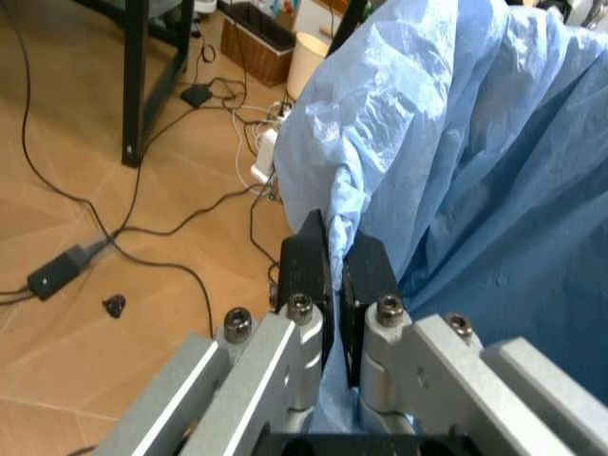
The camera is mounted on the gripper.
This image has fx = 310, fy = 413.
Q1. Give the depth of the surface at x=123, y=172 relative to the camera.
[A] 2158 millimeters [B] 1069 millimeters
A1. B

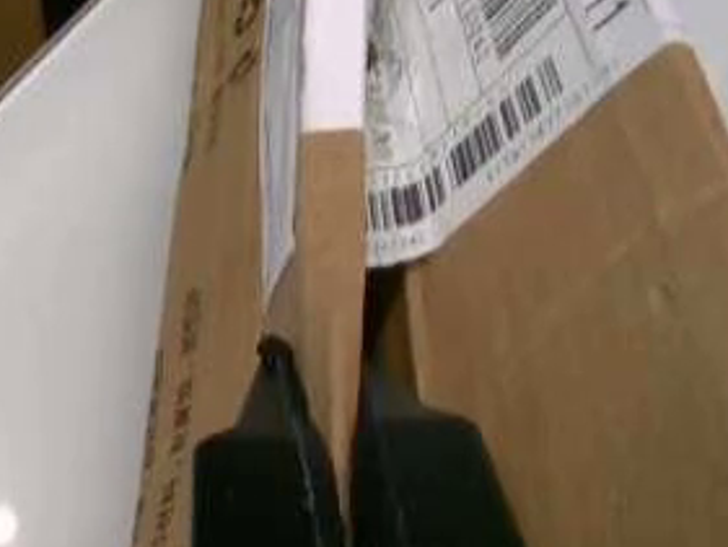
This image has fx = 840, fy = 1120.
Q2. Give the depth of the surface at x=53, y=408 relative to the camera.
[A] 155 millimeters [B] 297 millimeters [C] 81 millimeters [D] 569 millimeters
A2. A

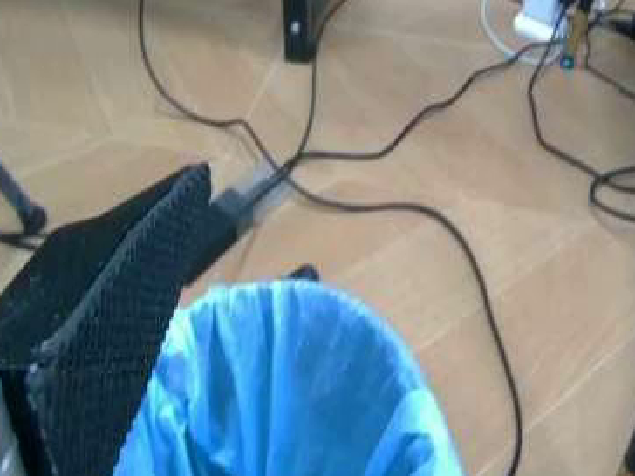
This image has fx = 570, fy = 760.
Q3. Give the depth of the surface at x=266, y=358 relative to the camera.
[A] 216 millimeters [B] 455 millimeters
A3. B

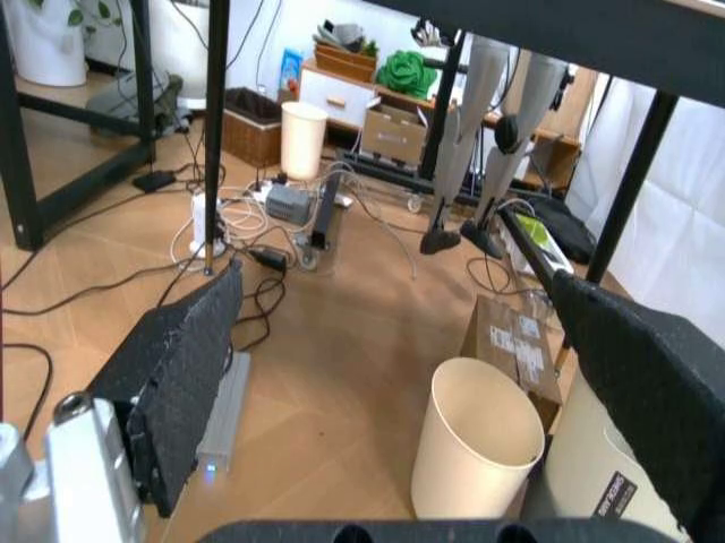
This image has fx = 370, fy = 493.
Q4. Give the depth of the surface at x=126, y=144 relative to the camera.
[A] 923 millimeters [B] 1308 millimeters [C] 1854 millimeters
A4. C

